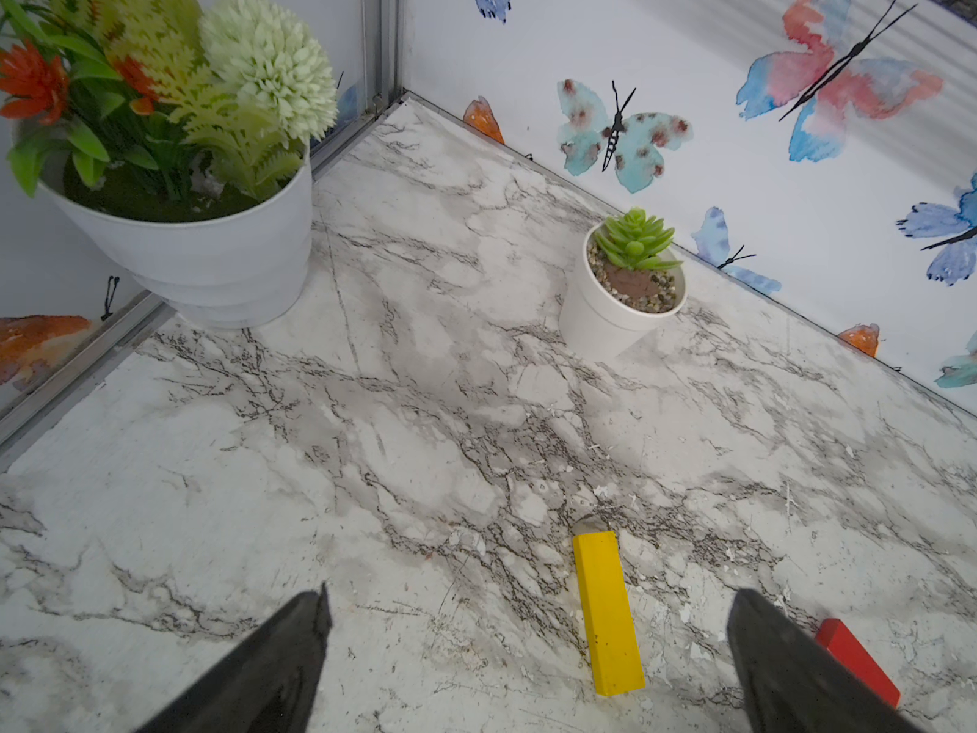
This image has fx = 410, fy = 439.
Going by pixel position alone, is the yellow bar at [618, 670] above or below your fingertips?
Below
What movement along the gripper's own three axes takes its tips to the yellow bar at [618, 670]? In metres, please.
0.063 m right; 0.190 m down; 0.092 m forward
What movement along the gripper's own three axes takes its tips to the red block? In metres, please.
0.245 m right; 0.225 m down; 0.132 m forward
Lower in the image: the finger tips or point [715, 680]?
Point [715, 680]
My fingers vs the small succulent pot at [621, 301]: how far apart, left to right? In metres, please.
0.080 m right
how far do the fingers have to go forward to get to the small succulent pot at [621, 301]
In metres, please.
Around 0.249 m
